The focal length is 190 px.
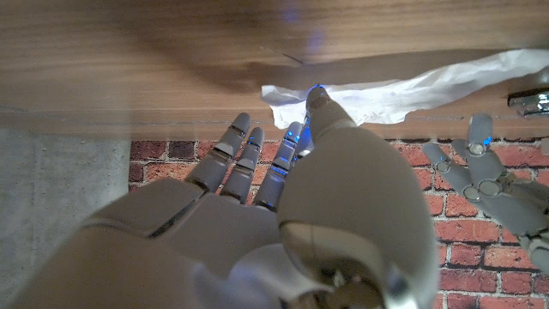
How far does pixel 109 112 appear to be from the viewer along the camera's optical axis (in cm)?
26.8

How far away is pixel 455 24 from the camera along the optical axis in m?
0.10

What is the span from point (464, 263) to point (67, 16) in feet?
2.85

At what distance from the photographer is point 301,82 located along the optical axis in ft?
0.56

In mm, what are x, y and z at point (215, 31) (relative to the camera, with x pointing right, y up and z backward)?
(-34, 67, -106)

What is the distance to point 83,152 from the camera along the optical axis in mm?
547

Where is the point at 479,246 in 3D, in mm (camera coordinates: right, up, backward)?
(588, -230, -554)

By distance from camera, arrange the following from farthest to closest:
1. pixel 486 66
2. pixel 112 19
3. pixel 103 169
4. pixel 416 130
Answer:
pixel 103 169 > pixel 416 130 > pixel 486 66 > pixel 112 19

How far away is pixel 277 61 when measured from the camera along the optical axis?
0.14 m

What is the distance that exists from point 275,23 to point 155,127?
0.38m

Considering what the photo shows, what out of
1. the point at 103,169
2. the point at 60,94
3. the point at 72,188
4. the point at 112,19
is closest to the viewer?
the point at 112,19

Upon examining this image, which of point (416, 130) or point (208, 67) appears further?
point (416, 130)

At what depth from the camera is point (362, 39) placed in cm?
11.2

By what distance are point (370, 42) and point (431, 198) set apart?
24.41 inches

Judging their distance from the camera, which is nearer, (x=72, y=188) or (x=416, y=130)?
(x=416, y=130)

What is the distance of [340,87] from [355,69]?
0.03 metres

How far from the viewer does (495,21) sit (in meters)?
0.10

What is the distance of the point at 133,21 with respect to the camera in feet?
0.32

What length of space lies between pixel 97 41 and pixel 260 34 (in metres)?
0.10

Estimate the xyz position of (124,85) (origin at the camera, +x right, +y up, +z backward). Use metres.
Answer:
(-0.144, 0.066, -0.179)

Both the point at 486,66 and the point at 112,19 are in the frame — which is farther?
the point at 486,66

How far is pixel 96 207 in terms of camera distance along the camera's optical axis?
1.908 ft
